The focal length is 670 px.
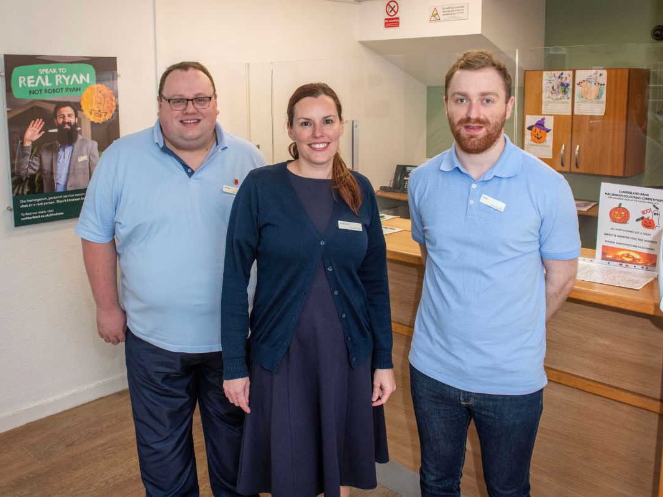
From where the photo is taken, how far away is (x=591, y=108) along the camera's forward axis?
3.10 meters

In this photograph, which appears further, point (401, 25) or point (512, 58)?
point (401, 25)

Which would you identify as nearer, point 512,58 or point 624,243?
point 624,243

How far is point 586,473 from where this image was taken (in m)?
2.11

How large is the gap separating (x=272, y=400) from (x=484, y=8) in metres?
3.24

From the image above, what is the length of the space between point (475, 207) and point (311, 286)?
18.5 inches

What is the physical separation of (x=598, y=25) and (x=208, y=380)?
13.4ft

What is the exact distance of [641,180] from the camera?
289cm

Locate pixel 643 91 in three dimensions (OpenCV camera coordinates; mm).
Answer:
(1359, -686, 2886)

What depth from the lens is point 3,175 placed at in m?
3.11

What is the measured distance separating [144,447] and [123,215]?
756mm

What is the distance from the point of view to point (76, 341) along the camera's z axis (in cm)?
351

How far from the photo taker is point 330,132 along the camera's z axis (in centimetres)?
177

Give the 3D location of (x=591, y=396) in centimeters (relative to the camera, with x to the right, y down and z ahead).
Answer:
(81, 46, 206)

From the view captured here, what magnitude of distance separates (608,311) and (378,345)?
0.71 m

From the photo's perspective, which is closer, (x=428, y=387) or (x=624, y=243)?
(x=428, y=387)

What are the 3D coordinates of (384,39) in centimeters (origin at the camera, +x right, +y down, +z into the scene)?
(37, -147, 470)

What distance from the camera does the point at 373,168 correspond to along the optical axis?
4.27m

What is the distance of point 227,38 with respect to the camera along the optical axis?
398cm

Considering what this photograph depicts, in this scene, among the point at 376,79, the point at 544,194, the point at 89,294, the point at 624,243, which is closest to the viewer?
the point at 544,194

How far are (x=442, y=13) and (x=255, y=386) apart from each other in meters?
3.27

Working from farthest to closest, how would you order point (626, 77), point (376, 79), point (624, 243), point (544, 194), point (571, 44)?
point (571, 44), point (376, 79), point (626, 77), point (624, 243), point (544, 194)

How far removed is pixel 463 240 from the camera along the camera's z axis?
1.70m
